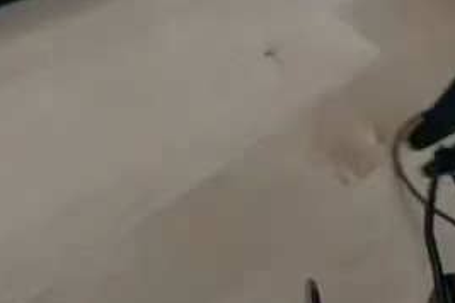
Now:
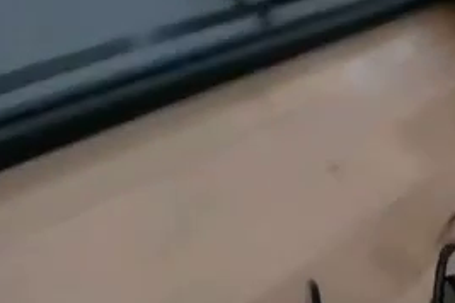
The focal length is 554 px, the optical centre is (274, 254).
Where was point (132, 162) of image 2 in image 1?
[30, 44]
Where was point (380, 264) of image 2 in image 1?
[323, 156]
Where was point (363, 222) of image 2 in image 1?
[305, 110]
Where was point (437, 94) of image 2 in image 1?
out of view
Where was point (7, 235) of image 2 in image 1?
out of view
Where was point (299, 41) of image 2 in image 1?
out of view
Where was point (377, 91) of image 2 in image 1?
out of view
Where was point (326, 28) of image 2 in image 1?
out of view
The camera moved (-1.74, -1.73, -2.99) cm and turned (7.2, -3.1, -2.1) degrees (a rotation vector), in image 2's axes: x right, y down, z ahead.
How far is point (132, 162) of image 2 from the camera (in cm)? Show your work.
In image 1: (30, 44)
Lens distortion: small
Without the rotation = (30, 44) rotated by (-7.2, 3.1, 2.1) degrees = (80, 116)
Parallax in x = 80 - 132 = -52 px
Pixels from centre = 80 - 274 = -194 px
Depth = (focal length × move right - pixels from centre × move ahead) / parallax = (554 × (-1.74) - (-194) × (-2.99)) / (-52) = (-963.96 - 580.06) / (-52) = -1544.02 / (-52) = 29.7 cm
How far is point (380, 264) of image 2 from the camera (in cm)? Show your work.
In image 1: (323, 156)
Lens distortion: small
Without the rotation = (323, 156) rotated by (-7.2, 3.1, 2.1) degrees = (355, 229)
Parallax in y = 229 - 264 = -35 px
Pixels from centre = 229 - 254 = -25 px
Depth = (focal length × move down - pixels from centre × move ahead) / parallax = (554 × (-1.73) - (-25) × (-2.99)) / (-35) = (-958.42 - 74.75) / (-35) = -1033.17 / (-35) = 29.5 cm
